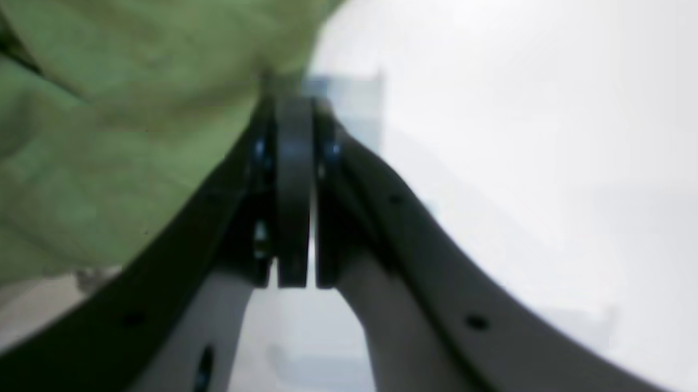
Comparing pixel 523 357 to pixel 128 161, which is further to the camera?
pixel 128 161

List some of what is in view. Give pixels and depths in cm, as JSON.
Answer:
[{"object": "t-shirt", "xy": [52, 75], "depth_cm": 12.1}]

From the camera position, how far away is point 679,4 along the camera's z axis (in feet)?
0.364

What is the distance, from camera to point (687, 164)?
0.123 metres

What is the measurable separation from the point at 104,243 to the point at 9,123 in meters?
0.050

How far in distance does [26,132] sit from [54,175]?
17 mm

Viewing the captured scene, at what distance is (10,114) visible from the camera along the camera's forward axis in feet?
0.423

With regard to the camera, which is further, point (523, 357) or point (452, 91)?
point (452, 91)

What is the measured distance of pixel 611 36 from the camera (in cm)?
11.5

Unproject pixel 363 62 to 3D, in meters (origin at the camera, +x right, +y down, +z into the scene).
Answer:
(0.004, -0.038, 0.124)

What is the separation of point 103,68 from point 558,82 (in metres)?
0.127

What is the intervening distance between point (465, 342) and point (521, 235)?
87 mm

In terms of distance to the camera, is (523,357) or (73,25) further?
(73,25)

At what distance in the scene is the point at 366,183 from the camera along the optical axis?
8.8 centimetres

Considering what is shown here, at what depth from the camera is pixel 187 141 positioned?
12.7cm

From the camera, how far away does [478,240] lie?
0.451 feet

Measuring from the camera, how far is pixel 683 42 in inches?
4.47

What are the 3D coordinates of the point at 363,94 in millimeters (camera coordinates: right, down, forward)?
(4, -30, 127)
